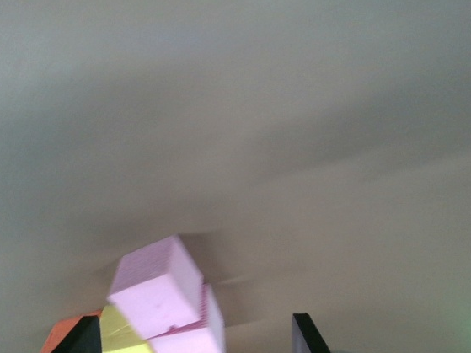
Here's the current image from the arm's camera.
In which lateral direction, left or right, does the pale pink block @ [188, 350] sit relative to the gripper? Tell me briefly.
The pale pink block @ [188, 350] lies to the gripper's left.

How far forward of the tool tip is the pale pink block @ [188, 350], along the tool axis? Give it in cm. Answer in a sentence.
The approach depth from the fingertips to the pale pink block @ [188, 350] is about 13.7cm.

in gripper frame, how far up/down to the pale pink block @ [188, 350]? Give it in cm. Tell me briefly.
Move the gripper 10.0cm down.

